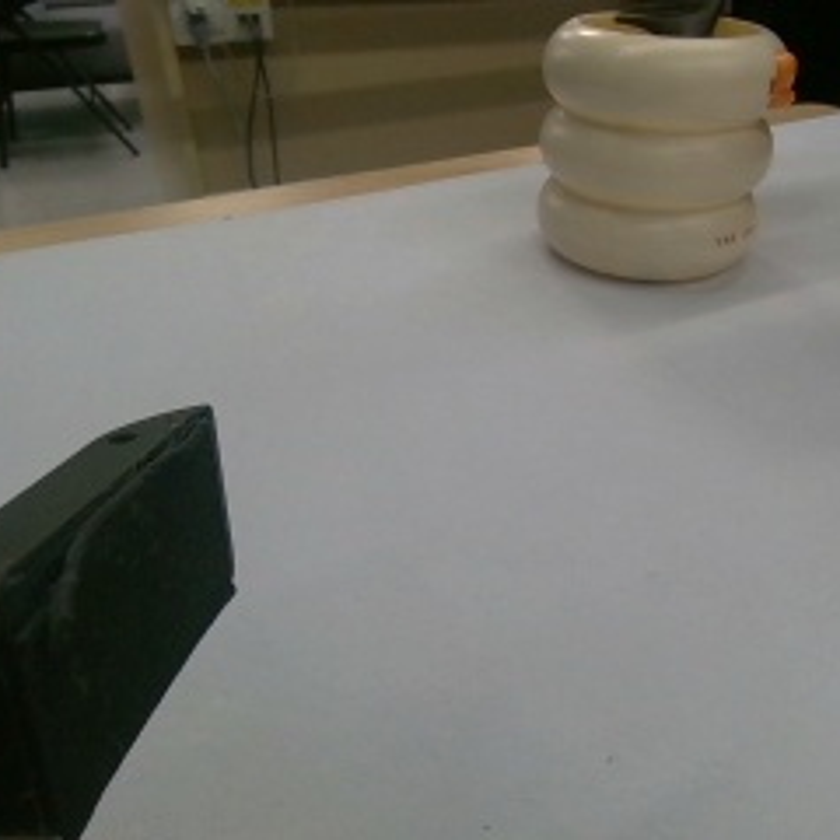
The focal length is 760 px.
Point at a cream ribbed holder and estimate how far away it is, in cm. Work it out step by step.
Pixel: (659, 141)
Opposite edges: (540, 142), (771, 152)
Size in the image = sqrt((771 - 540)^2 + (152 - 142)^2) = 231 px
Actual size: about 9.8 cm
Depth = focal length * actual size / size in the image = 760 * 9.8 / 231 = 32.2 cm
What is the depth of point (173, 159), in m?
1.580
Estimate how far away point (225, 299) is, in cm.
31.9
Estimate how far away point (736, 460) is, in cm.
23.7
